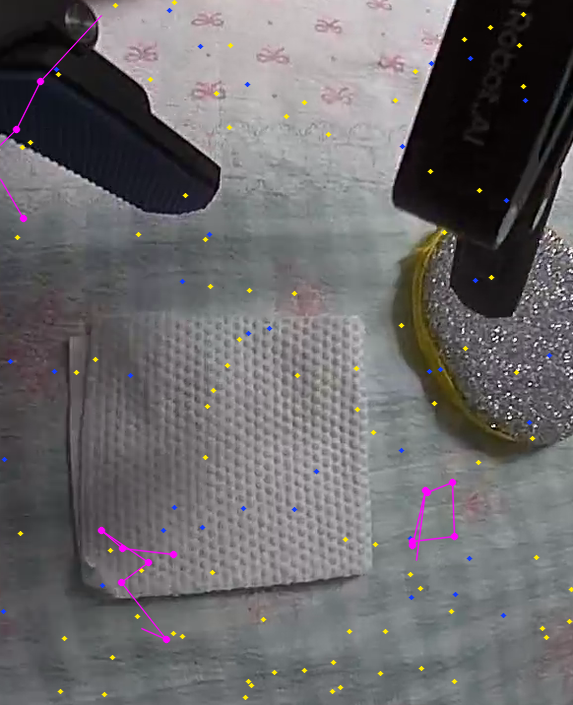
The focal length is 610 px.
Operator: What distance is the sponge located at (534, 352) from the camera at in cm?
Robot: Somewhere near 24.6 centimeters.
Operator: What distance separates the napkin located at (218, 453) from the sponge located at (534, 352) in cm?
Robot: Approximately 13.9 centimeters.
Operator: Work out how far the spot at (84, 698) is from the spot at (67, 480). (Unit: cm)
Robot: My estimate is 7.7 centimeters.
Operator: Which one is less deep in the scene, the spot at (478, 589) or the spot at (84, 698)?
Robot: Closer: the spot at (84, 698)
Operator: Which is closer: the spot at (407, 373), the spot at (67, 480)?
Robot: The nearer one is the spot at (67, 480).
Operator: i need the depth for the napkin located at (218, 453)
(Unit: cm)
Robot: Depth: 21.1 centimeters.
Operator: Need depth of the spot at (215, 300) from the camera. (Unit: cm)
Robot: 23.0 centimeters or so.
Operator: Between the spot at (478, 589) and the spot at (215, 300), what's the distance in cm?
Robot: Best guess: 15.8 centimeters.
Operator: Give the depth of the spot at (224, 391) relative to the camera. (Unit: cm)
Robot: Depth: 21.6 centimeters.
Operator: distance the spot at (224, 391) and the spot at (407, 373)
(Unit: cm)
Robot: The distance is about 7.6 centimeters.
